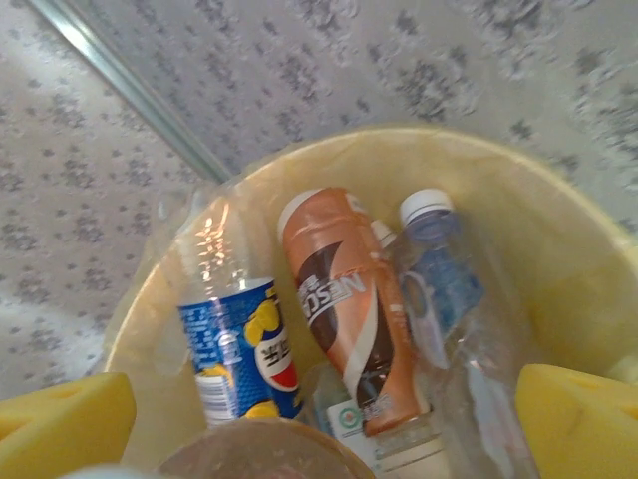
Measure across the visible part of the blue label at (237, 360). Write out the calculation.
Real size ~ 5.2 cm
Edges: (195, 371), (288, 348)
Apparent size = sqrt((288 - 195)**2 + (371 - 348)**2) = 96 px
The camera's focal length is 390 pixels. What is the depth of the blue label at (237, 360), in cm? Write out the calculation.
Distance from the camera = focal length * real size / apparent size = 390 * 5.2 / 96 = 21.1 cm
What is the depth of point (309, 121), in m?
0.360
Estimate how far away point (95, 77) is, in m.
0.532
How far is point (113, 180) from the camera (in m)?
0.594
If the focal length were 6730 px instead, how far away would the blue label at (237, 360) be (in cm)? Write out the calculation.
Distance from the camera = focal length * real size / apparent size = 6730 * 5.2 / 96 = 364.5 cm
